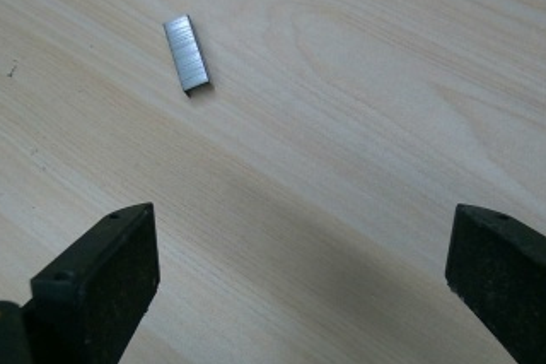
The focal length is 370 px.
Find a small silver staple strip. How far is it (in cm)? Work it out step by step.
Position in the image: (188, 52)
Edge pixels: (172, 59), (199, 50)
Size in the image = √((199 - 172)² + (59 - 50)²) = 28 px
True size ≈ 1.3 cm
Depth = focal length · true size / size in the image = 370 · 1.3 / 28 = 17.2 cm
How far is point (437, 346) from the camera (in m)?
0.138
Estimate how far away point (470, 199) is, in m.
0.144
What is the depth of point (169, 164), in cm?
16.4
